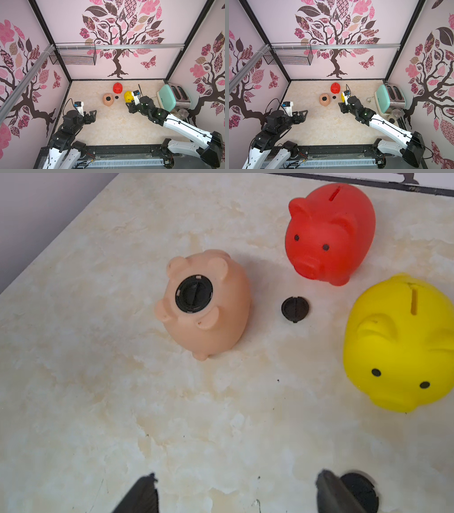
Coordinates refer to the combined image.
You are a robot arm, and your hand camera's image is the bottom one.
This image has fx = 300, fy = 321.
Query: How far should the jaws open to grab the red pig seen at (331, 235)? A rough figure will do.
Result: 101 mm
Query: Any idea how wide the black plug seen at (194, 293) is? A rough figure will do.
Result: 42 mm
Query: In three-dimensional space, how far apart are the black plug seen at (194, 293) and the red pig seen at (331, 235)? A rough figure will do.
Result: 164 mm
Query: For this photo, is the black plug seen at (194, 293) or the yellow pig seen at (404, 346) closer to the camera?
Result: the yellow pig
